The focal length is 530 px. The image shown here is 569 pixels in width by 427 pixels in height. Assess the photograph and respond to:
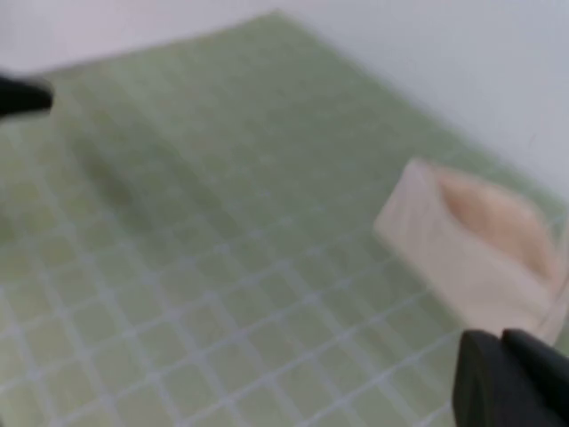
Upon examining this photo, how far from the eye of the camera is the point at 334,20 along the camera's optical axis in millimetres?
722

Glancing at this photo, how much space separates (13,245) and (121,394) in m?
0.16

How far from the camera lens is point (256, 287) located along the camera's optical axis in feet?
1.49

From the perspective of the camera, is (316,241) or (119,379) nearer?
(119,379)

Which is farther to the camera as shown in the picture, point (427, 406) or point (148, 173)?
point (148, 173)

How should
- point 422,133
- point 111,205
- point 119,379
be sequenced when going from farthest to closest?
point 422,133 > point 111,205 > point 119,379

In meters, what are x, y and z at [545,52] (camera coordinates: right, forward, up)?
(0.258, 0.519, 0.161)

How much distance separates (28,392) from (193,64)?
1.326 feet

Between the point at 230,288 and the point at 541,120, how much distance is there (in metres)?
0.36

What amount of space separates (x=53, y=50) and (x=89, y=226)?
9.92 inches

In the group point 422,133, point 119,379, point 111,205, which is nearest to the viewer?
point 119,379

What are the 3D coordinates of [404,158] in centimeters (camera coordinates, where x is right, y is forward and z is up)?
(13.7, 57.3, 6.5)

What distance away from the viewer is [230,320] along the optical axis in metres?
0.43

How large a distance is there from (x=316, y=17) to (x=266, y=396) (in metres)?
0.54

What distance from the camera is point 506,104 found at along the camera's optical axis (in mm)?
575

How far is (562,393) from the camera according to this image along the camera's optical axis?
0.09 m

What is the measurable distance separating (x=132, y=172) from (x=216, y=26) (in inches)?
11.74

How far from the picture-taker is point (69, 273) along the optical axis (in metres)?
0.45

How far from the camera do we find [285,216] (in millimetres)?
507

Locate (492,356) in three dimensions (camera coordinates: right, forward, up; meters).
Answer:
(0.040, 0.099, -0.025)

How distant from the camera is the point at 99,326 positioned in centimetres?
42.3

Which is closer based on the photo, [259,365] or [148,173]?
[259,365]

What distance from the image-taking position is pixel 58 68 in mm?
597
